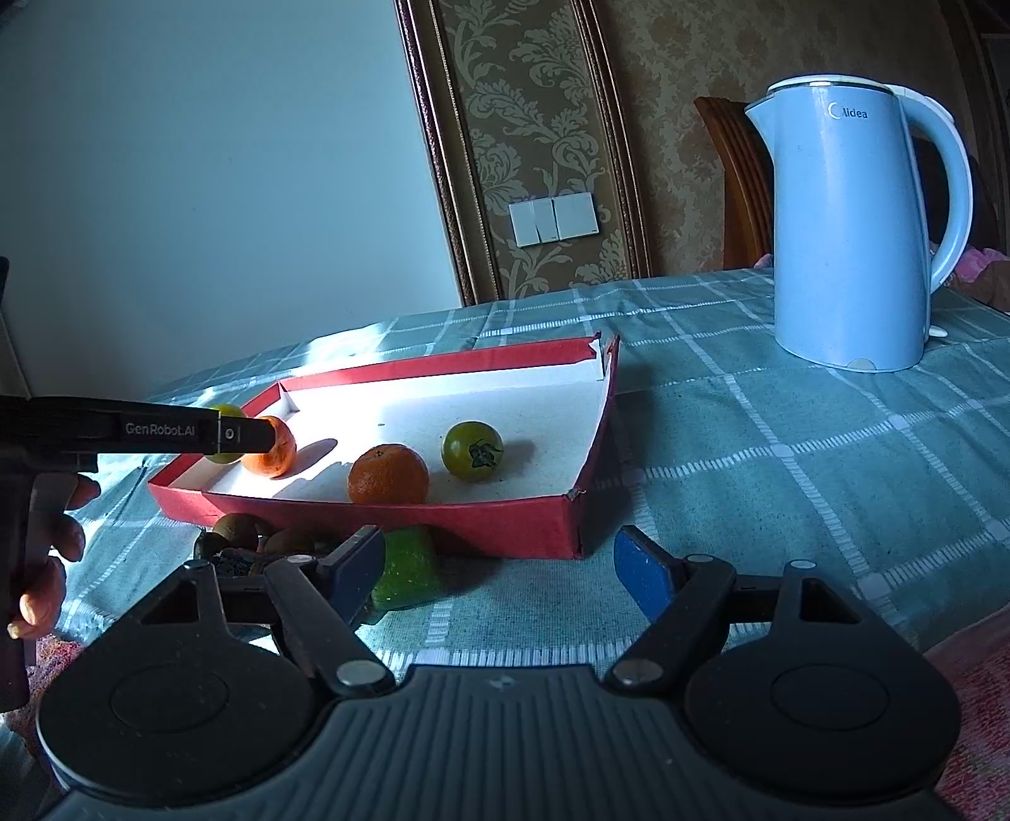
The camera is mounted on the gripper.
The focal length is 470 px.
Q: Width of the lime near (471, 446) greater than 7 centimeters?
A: No.
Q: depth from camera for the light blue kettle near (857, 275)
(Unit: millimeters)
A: Approximately 264 millimeters.
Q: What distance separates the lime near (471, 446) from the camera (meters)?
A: Approximately 0.254 meters.
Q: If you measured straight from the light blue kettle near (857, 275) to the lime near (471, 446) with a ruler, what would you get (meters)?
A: Approximately 0.306 meters.
